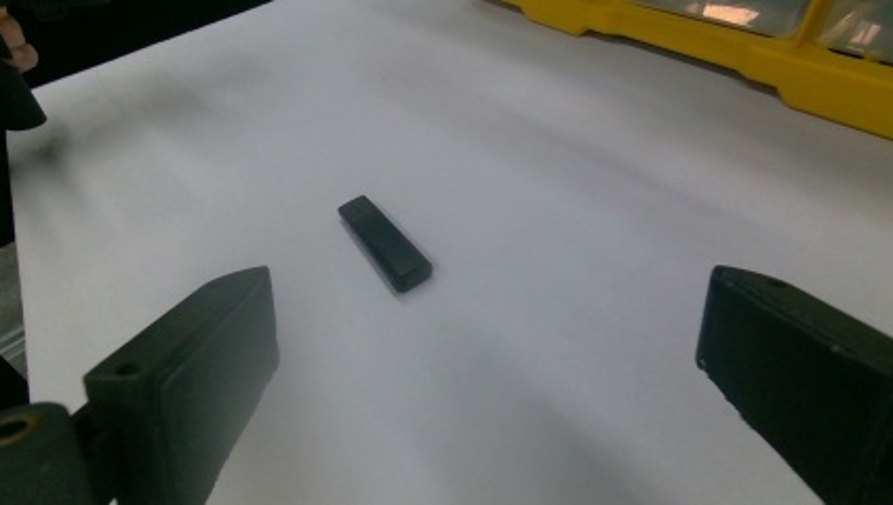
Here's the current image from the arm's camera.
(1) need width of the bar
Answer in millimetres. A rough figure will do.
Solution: I'd put it at 18 mm.
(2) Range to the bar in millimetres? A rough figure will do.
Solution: Estimated at 204 mm.
